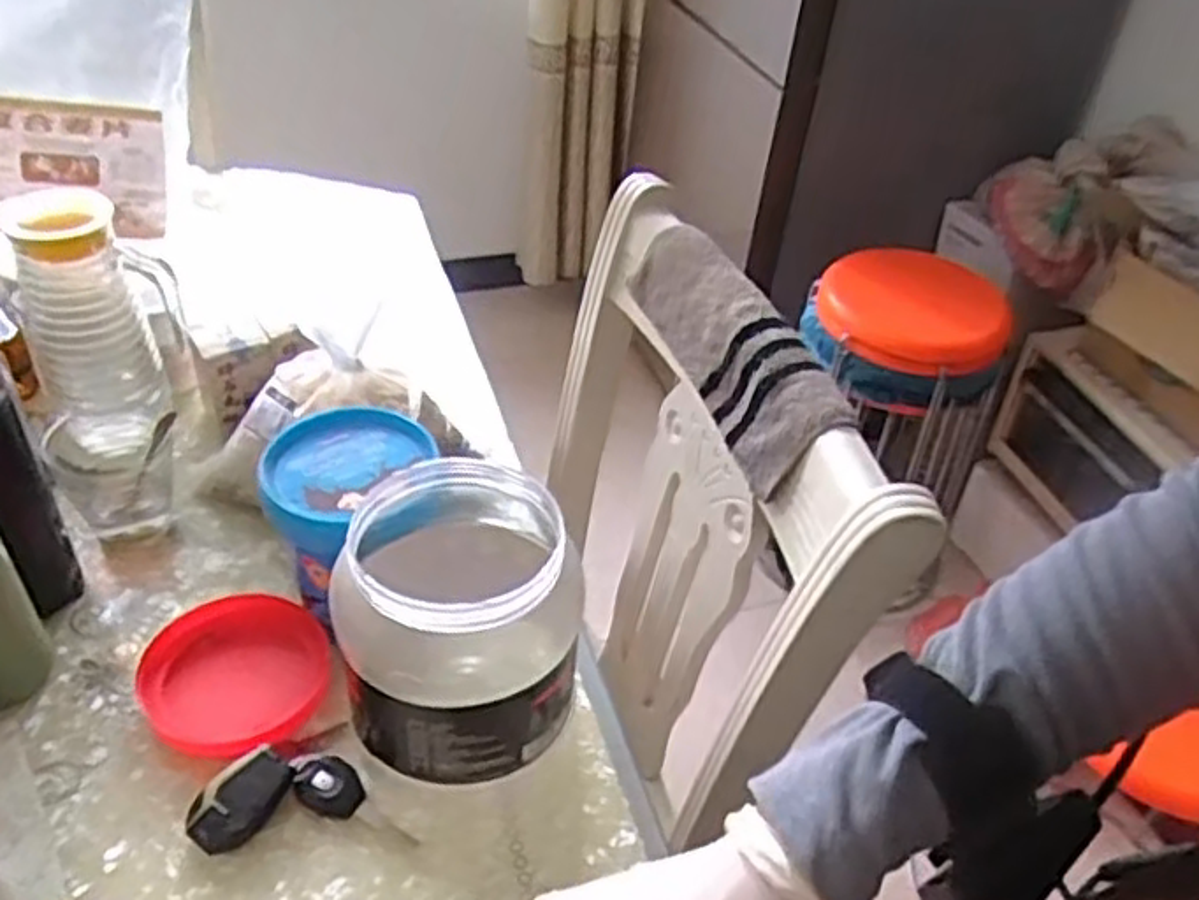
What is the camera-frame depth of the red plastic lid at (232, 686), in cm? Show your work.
Opposite edges: (135, 673), (332, 673)
Actual span parallel to the image plane ≈ 12.8 cm
Apparent span = 332 − 135 = 197 px
Focal length ≈ 1020 px
Depth = focal length × actual span ÷ apparent span = 1020 × 12.8 ÷ 197 = 66.3 cm
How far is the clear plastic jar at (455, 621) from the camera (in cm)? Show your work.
Opposite edges: (455, 458), (455, 785)
Actual span parallel to the image plane ≈ 19.1 cm
Apparent span = 785 − 458 = 327 px
Depth = focal length × actual span ÷ apparent span = 1020 × 19.1 ÷ 327 = 59.6 cm
